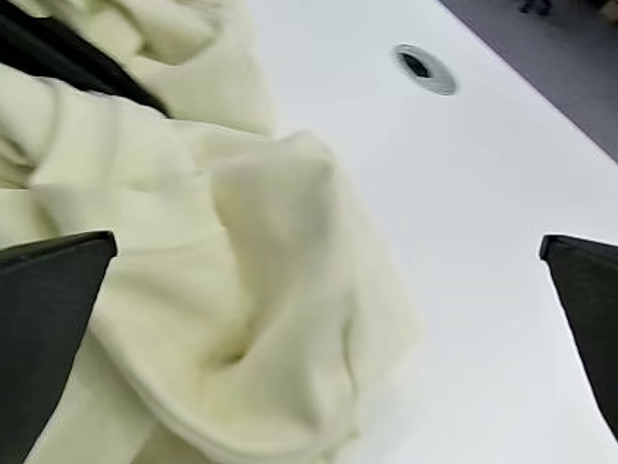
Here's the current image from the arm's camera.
Quick one: depth of the spot at [282, 397]? Tell me briefly. The spot at [282, 397] is at a depth of 13 centimetres.
How far apart, point to point, are the spot at [463, 52] and the spot at [30, 119]? Tell me briefly. Going straight from the spot at [463, 52] to the spot at [30, 119] covers 37 centimetres.
Work out how far the spot at [260, 439] is from the camera's viewpoint. Tell me briefly. The spot at [260, 439] is at a depth of 12 centimetres.
Is the spot at [8, 107] in excess of 8 centimetres from the lens? Yes
